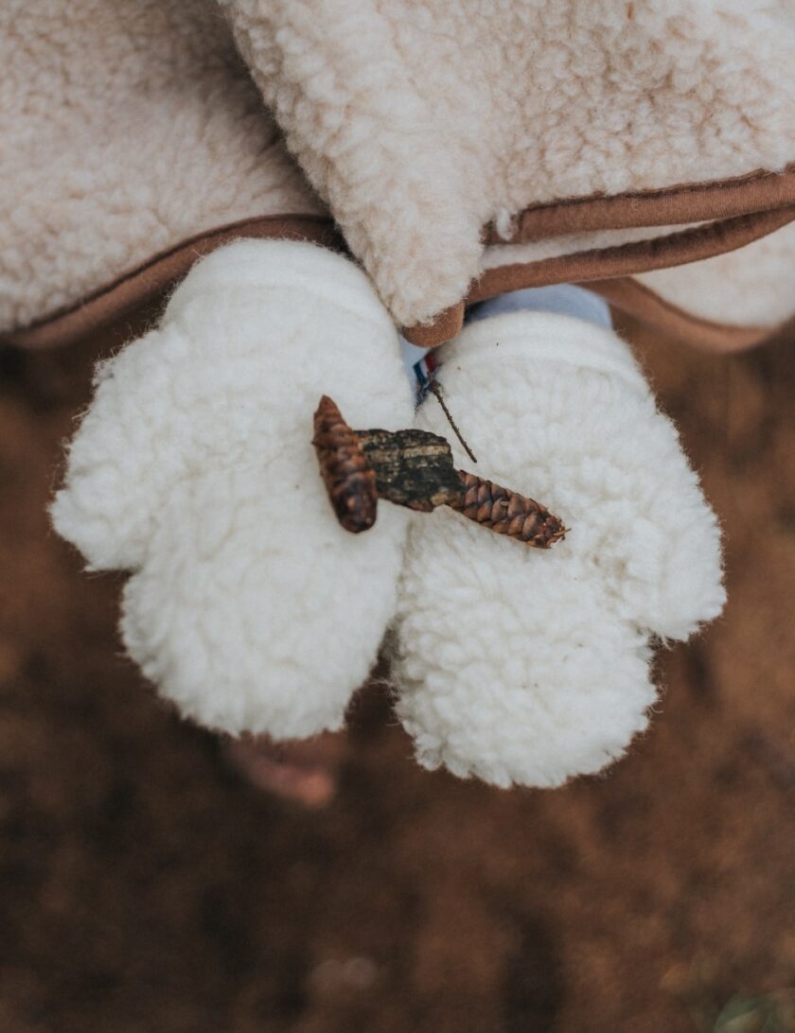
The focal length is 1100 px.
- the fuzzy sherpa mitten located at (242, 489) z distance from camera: 0.26 meters.
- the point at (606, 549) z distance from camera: 0.29 meters.
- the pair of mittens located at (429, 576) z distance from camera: 0.28 meters.
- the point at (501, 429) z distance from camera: 0.29 meters.
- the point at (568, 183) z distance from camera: 0.32 meters.
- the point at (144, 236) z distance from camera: 0.35 meters.
